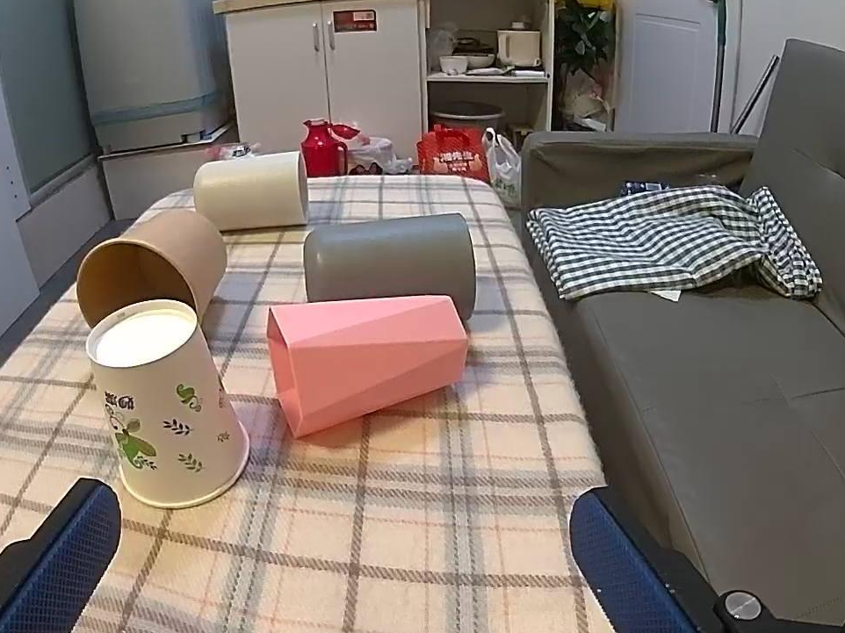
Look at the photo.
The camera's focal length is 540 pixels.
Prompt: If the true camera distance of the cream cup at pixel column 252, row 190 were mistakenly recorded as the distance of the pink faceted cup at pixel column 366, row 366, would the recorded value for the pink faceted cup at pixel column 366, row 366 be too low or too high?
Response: too high

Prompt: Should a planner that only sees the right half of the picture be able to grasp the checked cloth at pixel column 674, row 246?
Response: yes

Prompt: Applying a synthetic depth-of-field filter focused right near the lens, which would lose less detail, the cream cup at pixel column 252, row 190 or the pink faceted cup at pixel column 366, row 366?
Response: the pink faceted cup

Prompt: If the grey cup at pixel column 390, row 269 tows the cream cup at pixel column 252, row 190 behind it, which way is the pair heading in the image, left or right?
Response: right

